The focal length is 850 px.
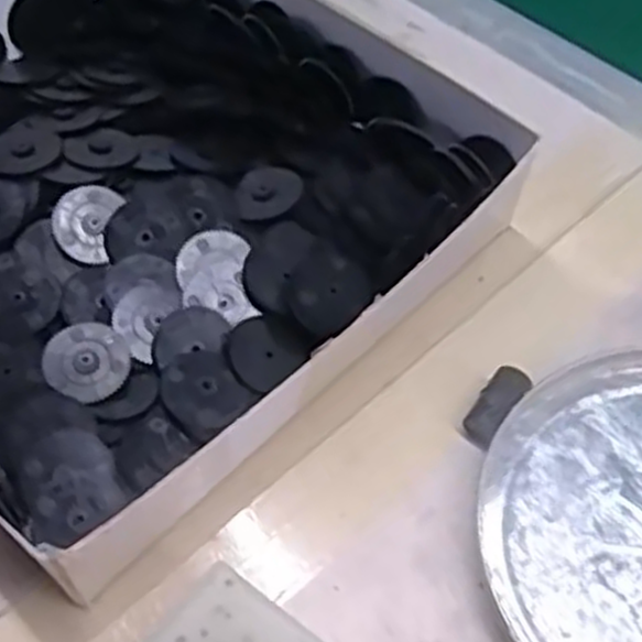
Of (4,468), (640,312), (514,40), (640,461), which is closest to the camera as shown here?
(4,468)

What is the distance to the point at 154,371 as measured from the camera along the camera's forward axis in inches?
10.23

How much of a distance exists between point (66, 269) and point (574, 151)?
19.8 cm

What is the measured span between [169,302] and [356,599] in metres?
0.107

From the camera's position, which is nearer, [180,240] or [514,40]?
[180,240]

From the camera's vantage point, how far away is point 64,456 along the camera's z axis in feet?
0.761

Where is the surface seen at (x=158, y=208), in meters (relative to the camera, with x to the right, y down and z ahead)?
(-0.055, -0.037, 0.286)

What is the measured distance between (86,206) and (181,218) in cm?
3.2

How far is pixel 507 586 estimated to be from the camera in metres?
0.244

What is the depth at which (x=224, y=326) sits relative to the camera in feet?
0.879

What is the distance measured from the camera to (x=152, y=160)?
0.302 metres

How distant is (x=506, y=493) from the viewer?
0.853 feet

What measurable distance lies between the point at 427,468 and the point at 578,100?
0.182 meters

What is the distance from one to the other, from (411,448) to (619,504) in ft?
0.206

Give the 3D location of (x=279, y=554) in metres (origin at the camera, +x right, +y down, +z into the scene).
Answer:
(-0.012, 0.068, 0.245)

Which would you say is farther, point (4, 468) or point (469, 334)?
point (469, 334)

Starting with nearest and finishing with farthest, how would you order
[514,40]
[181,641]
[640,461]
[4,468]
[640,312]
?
[181,641] → [4,468] → [640,461] → [640,312] → [514,40]

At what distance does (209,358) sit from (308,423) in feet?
0.123

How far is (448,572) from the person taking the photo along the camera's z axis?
246mm

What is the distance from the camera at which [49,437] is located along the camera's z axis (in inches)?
9.24

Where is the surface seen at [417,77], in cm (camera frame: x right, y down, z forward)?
(3.4, -8.7, 32.4)

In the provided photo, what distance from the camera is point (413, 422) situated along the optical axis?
274mm

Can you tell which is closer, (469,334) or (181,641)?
(181,641)
